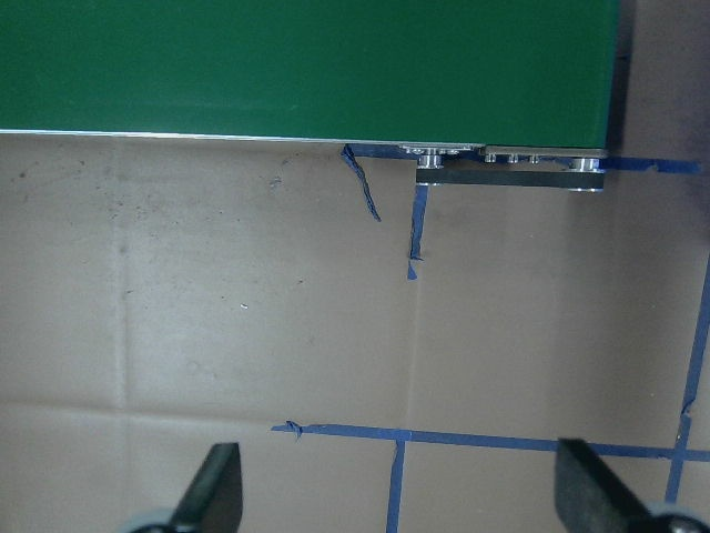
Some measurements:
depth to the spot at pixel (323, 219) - 42 cm
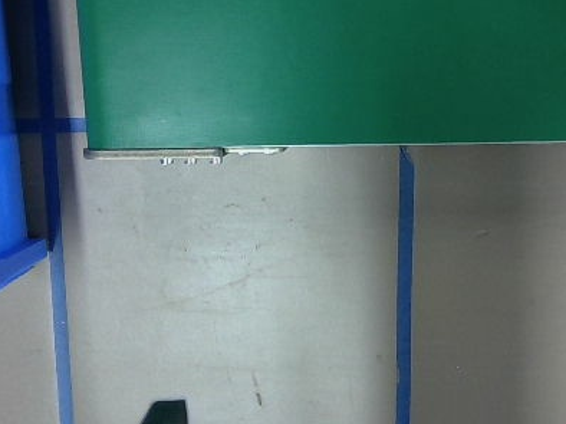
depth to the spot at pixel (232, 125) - 38 cm
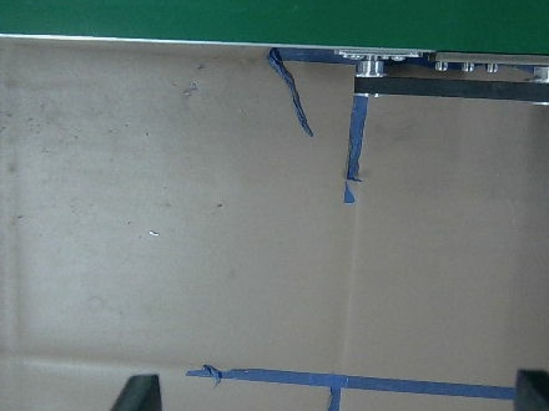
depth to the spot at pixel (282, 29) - 32 cm
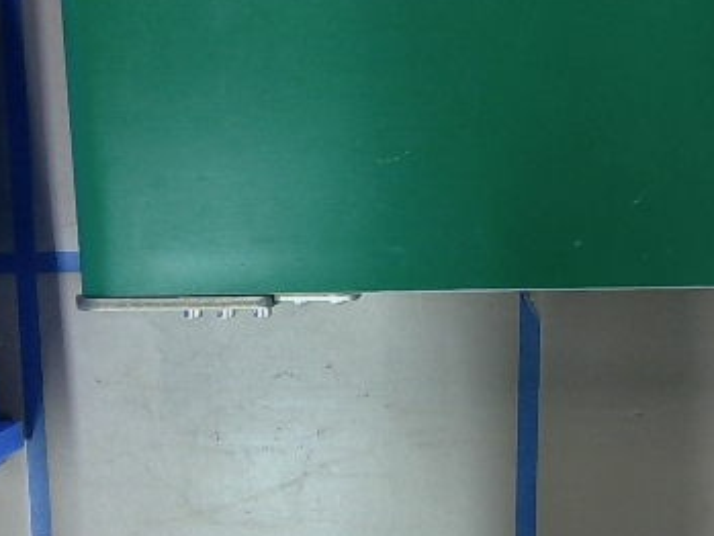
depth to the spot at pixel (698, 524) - 45 cm
